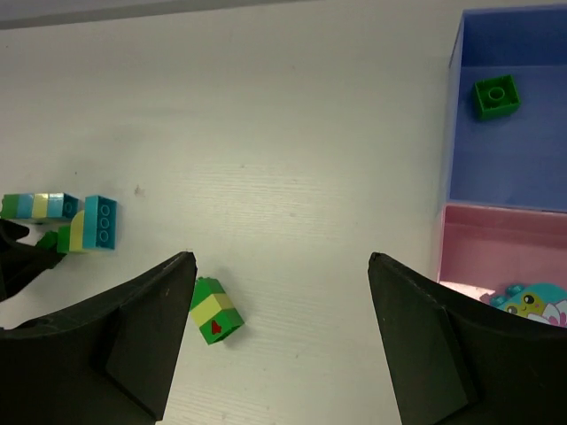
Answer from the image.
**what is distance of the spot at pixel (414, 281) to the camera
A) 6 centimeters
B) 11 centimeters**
B

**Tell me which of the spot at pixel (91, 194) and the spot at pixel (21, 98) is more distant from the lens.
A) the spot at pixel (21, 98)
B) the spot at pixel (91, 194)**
A

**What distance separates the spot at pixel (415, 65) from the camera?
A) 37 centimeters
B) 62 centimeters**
A

